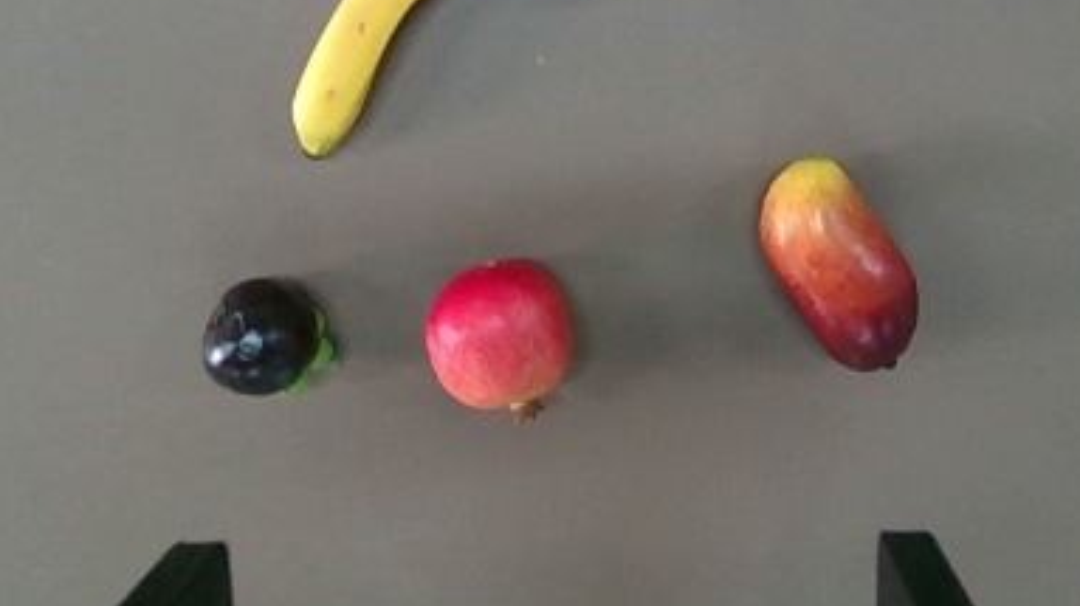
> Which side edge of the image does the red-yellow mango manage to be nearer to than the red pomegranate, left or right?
Right
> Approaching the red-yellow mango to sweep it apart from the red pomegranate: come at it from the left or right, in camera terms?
Left
